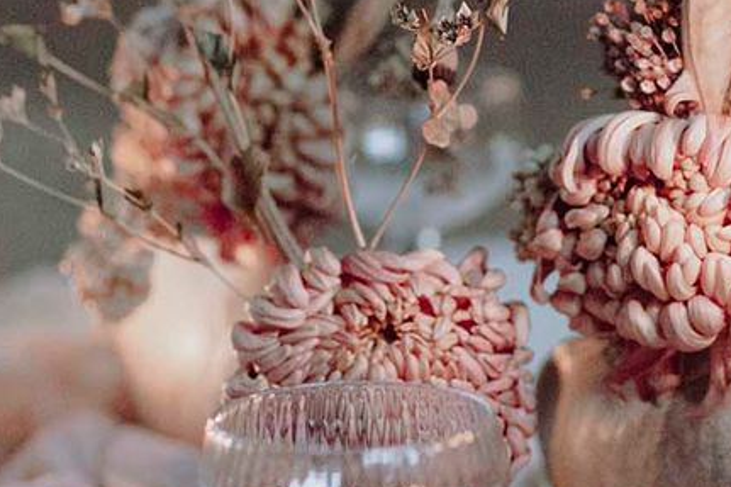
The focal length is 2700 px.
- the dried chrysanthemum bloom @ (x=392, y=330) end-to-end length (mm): 102
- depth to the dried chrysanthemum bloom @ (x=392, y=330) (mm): 966
